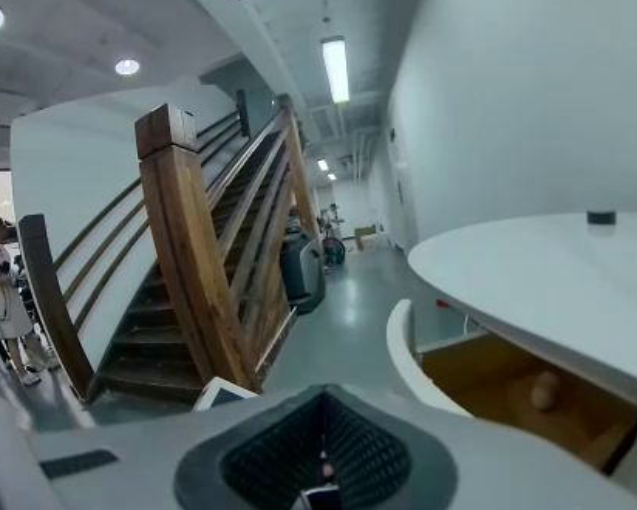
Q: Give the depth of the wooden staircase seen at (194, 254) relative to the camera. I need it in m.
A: Close to 0.69 metres.
